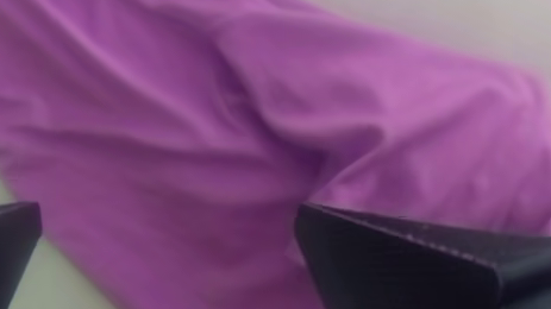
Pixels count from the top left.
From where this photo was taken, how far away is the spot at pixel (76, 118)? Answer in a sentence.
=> Along the camera's viewing axis, the spot at pixel (76, 118) is 22.0 centimeters out.
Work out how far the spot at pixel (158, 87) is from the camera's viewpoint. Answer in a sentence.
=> The picture puts the spot at pixel (158, 87) at a depth of 21.2 centimeters.
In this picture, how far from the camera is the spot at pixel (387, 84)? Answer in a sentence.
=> From the viewpoint of this photo, the spot at pixel (387, 84) is 18.7 centimeters away.
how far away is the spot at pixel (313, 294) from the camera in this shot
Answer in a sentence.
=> From the look of it, the spot at pixel (313, 294) is 18.8 centimeters from the camera.
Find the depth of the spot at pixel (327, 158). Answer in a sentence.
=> The distance between the lens and the spot at pixel (327, 158) is 19.2 centimeters.
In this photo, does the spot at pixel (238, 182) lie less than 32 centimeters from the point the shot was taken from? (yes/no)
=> yes
